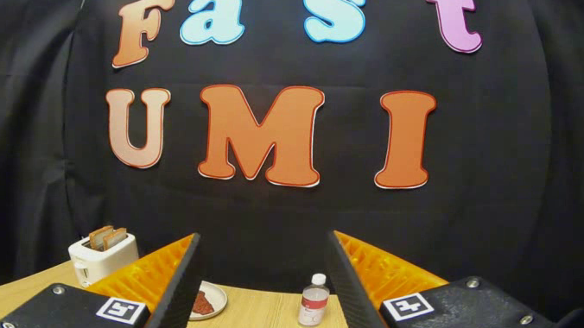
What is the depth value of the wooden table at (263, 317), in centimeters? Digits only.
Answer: 59.7
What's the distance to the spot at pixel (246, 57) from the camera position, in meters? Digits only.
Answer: 0.730
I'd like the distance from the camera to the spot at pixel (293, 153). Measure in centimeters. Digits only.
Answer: 73.1
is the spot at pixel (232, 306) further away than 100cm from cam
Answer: No.
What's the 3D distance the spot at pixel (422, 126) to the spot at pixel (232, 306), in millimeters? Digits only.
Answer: 717
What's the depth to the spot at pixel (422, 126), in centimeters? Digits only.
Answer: 68.4
